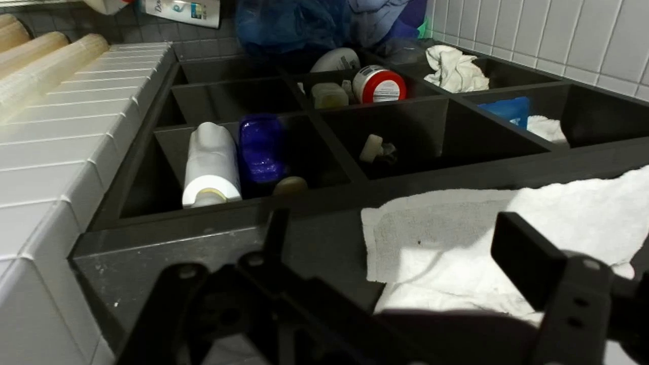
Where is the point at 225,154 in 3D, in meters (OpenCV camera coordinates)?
(-0.135, -0.038, 0.505)

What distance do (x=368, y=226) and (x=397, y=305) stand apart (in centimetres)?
11.5

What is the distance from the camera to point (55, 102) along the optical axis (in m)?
0.575

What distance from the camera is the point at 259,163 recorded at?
23.28 inches

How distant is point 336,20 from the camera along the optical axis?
3.340 ft

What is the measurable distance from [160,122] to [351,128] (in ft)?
1.046

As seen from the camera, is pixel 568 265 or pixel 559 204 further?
pixel 559 204

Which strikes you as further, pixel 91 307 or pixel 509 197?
pixel 509 197

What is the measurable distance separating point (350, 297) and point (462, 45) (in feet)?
2.848

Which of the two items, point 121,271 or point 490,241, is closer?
point 121,271

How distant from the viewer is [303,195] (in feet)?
1.232

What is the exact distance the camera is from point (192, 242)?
0.319 m

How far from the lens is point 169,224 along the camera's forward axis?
1.097 ft

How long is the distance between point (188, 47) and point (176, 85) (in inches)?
13.16

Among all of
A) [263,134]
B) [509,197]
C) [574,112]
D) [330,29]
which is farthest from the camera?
[330,29]

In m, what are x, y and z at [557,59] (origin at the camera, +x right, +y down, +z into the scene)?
(0.458, -0.244, 0.733)

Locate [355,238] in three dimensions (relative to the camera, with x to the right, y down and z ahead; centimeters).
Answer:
(3.0, 5.4, 36.1)

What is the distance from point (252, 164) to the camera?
59.2 centimetres

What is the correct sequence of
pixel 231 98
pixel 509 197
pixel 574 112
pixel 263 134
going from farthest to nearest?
pixel 231 98
pixel 574 112
pixel 263 134
pixel 509 197

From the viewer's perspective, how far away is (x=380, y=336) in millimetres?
75

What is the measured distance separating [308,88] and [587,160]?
57.8 cm

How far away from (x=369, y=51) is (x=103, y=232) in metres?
0.957

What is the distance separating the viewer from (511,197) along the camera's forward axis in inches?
14.95
